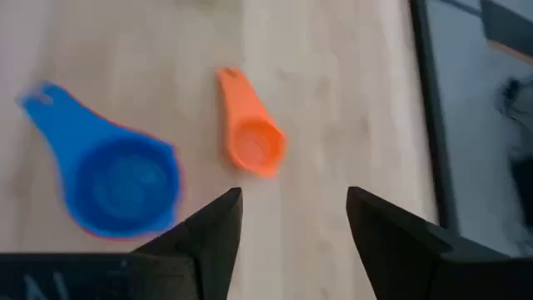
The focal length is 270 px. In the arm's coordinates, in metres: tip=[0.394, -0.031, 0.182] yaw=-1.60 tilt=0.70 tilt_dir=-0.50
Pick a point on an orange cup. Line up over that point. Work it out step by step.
Orange cup: at (256, 142)
Going straight down, the gripper lands at: (213, 211)
Offset right in the picture ≈ 0.043 m
Offset up in the picture ≈ 0.075 m
Picture right, in the arm's axes = (cos(yaw), sin(yaw)) = (cos(-1.60), sin(-1.60)) = (-0.029, -1.000)
Picture up, in the arm's axes = (-sin(yaw), cos(yaw)) = (1.000, -0.029)
Move = offset right · picture right + offset up · picture up = 0.043 · (-0.029, -1.000) + 0.075 · (1.000, -0.029) = (0.074, -0.045) m
Target = tip + move = (0.394, -0.031) + (0.074, -0.045) = (0.468, -0.076) m
Distance to move = √(0.074² + (-0.045)²) = 0.087 m
Lined up before the move (within 0.02 m)? 0.087 ≥ 0.02, so no
